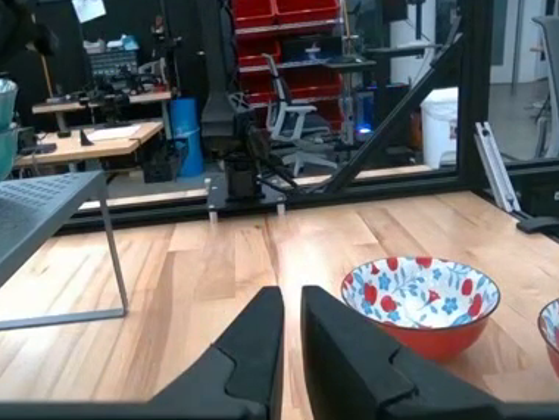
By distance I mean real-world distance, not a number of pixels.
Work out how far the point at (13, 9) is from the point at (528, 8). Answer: approx 193.1 inches
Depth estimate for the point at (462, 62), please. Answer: The depth is 28.7 inches.
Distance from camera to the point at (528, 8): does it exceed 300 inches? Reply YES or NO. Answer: NO
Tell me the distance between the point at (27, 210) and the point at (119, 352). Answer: Somewhere around 6.4 inches.
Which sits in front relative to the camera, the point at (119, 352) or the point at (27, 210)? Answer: The point at (27, 210) is closer.
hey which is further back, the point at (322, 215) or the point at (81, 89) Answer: That's the point at (81, 89).
